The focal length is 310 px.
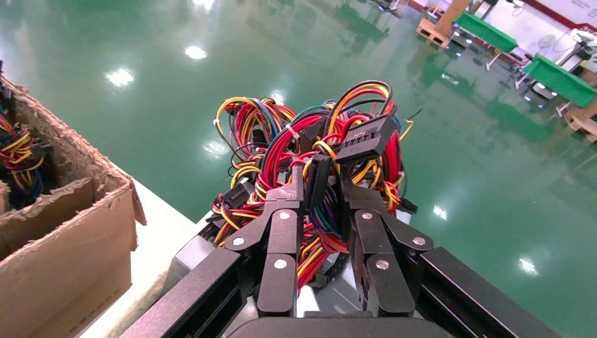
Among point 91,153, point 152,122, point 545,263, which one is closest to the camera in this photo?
point 91,153

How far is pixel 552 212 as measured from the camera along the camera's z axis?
2.270 metres

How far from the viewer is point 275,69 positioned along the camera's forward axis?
2.230m

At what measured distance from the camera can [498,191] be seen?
2.211 metres

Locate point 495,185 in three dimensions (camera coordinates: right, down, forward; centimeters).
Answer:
(143.9, 9.6, 225.3)

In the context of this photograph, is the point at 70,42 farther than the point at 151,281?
Yes

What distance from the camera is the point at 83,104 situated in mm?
1444

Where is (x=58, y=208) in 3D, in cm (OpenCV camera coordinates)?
(-25.8, 3.9, 32.5)

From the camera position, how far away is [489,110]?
312.3cm

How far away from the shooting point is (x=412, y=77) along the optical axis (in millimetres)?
3016

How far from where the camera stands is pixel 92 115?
4.668 ft

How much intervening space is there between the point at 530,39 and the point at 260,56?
408.9 cm

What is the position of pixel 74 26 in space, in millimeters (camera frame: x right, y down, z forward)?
(-1322, -857, 1783)

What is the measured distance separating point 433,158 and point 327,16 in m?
2.064

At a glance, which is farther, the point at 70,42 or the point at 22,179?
the point at 70,42

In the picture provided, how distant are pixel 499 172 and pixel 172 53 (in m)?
2.526

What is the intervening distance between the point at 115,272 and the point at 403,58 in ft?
11.234

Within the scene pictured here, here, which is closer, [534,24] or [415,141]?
[415,141]

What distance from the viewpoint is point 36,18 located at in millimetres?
1717

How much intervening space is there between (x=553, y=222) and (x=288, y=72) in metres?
2.209

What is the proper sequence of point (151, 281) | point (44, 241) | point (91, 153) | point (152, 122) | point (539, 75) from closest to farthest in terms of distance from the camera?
point (44, 241) → point (91, 153) → point (151, 281) → point (152, 122) → point (539, 75)

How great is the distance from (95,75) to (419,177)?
6.468ft

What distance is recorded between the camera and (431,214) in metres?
1.827
